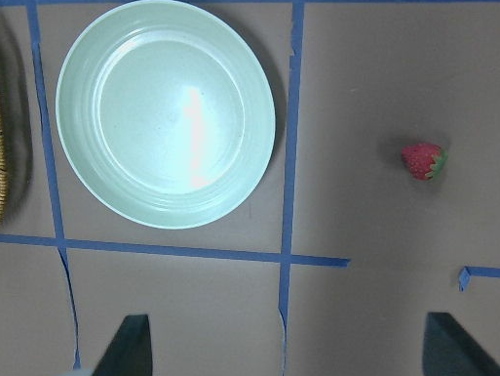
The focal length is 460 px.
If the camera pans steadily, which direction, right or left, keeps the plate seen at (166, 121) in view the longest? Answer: left
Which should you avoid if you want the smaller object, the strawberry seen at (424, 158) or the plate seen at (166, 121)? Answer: the plate
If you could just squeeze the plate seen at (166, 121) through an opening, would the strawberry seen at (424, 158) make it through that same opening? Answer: yes
